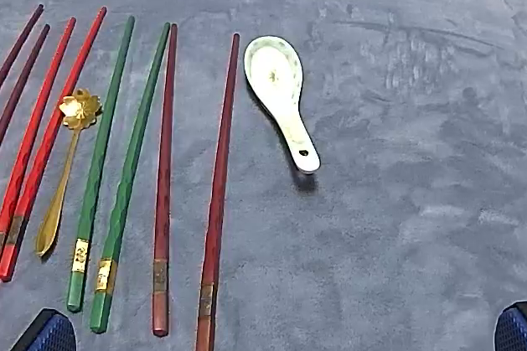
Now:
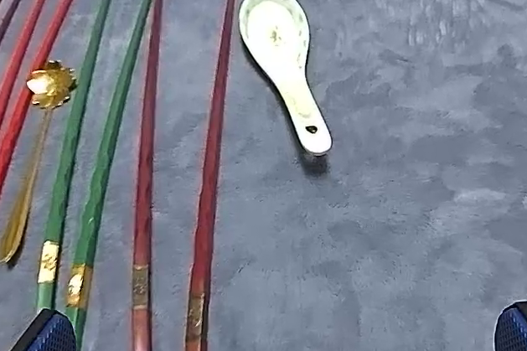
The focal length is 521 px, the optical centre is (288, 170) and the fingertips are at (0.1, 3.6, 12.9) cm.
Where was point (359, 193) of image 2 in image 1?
[341, 207]
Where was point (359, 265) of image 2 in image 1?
[340, 264]
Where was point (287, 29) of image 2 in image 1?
[284, 71]
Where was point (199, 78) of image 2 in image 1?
[208, 110]
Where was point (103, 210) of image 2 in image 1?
[127, 216]
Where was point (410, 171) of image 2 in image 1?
[384, 191]
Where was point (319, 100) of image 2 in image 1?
[310, 131]
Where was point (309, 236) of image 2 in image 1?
[300, 241]
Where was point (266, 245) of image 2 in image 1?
[263, 247]
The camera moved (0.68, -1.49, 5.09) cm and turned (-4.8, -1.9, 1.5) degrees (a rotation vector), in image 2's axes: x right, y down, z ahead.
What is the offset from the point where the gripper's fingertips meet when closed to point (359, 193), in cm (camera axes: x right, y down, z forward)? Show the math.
Match in image 1: (341, 207)
Lens distortion: small
Without the rotation = (341, 207) rotated by (4.8, 1.9, -1.5) degrees = (359, 162)
Parallax in y = 162 - 193 = -31 px
Pixels from centre = 162 - 170 = -8 px
Depth = (focal length * move down - pixels from centre * move ahead) / parallax = (521 * (-1.49) - (-8) * 5.09) / (-31) = (-776.29 - (-40.72)) / (-31) = -735.57 / (-31) = 23.7 cm
Right of the camera = (x - centre x) * depth / focal length = (359 - 288) * 23.7 / 521 = 3.2 cm
Down from the camera = (y - centre y) * depth / focal length = (193 - 170) * 23.7 / 521 = 1.0 cm
From the fingertips = (right, down, depth) - fingertips = (3.2, 1.0, 23.7) - (0.1, 3.6, 12.9) = (3.1, -2.6, 10.8) cm
Is that point where the fingertips would close? no
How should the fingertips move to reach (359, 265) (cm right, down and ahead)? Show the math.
Match in image 1: (340, 264)
Lens distortion: small
Without the rotation = (340, 264) rotated by (4.8, 1.9, -1.5) degrees = (359, 218)
Parallax in y = 218 - 265 = -47 px
Pixels from centre = 218 - 170 = 48 px
Depth = (focal length * move down - pixels from centre * move ahead) / parallax = (521 * (-1.49) - 48 * 5.09) / (-47) = (-776.29 - 244.32) / (-47) = -1020.61 / (-47) = 21.7 cm
Right of the camera = (x - centre x) * depth / focal length = (359 - 288) * 21.7 / 521 = 3.0 cm
Down from the camera = (y - centre y) * depth / focal length = (265 - 170) * 21.7 / 521 = 4.0 cm
From the fingertips = (right, down, depth) - fingertips = (3.0, 4.0, 21.7) - (0.1, 3.6, 12.9) = (2.9, 0.4, 8.8) cm
Is that point where the fingertips would close? no
